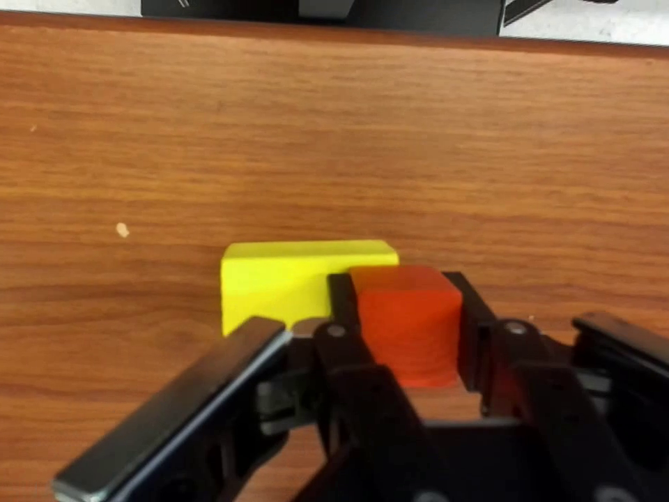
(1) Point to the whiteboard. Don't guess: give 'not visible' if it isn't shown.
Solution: not visible
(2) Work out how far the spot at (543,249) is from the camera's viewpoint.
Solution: Around 21.6 cm.
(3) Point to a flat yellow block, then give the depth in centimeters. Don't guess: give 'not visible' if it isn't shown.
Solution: (270,286), 17.6 cm
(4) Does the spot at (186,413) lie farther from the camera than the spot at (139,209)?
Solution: No.
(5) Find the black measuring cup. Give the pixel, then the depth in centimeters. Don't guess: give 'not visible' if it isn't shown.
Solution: not visible
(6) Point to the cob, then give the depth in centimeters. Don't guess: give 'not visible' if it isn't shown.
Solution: not visible
